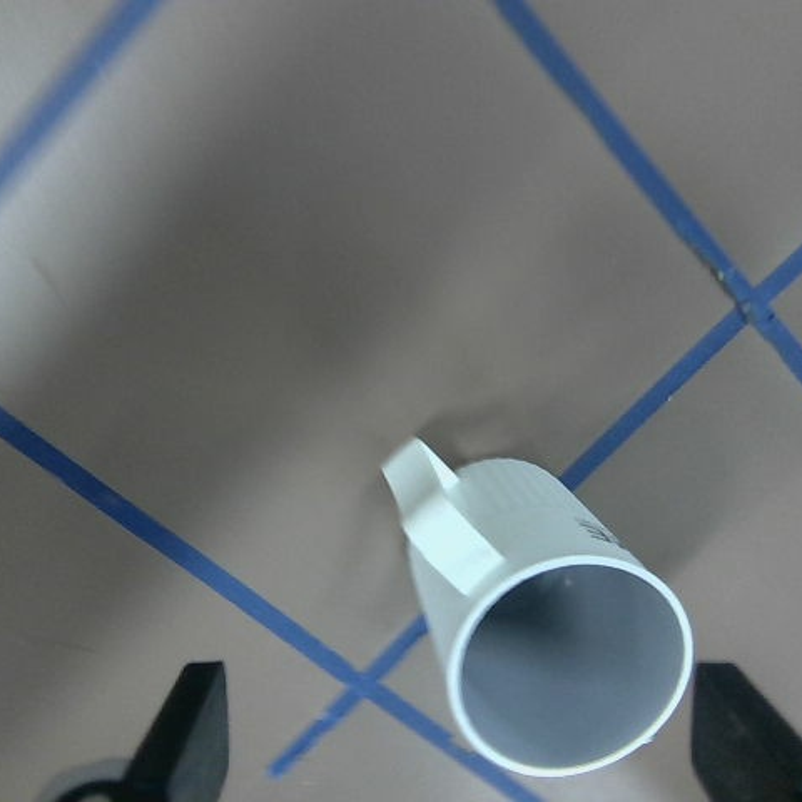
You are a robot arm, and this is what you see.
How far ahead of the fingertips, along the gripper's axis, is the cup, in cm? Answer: 15.9 centimeters forward.
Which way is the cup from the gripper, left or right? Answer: Right.
